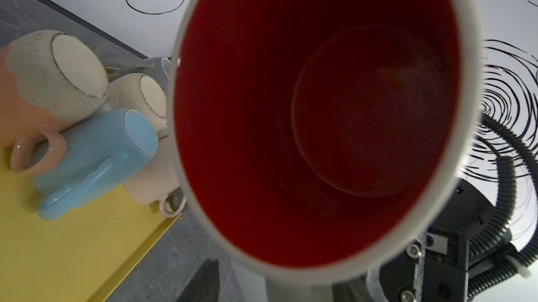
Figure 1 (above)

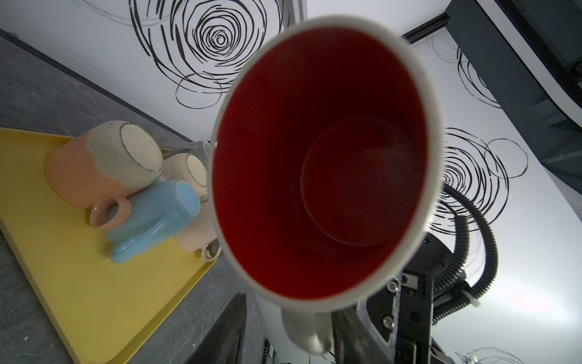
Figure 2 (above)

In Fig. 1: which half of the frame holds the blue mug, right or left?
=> left
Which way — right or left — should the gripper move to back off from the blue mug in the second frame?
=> right
